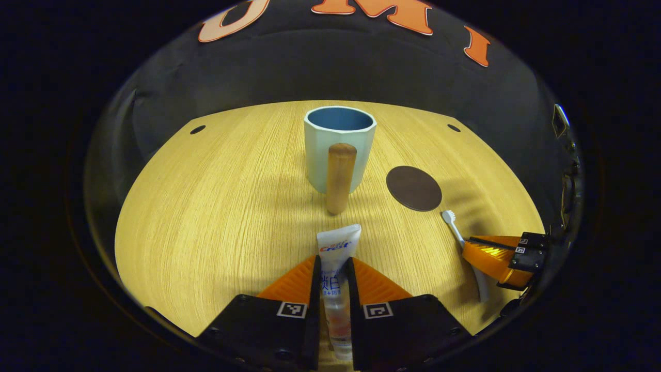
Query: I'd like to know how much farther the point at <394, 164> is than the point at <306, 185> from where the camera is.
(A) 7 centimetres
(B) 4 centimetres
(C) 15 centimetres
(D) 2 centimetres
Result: B
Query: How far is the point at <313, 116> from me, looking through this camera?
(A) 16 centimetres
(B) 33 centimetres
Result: A
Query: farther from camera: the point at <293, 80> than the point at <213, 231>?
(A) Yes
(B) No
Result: A
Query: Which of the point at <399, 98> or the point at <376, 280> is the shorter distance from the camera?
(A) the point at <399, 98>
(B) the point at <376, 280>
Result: B
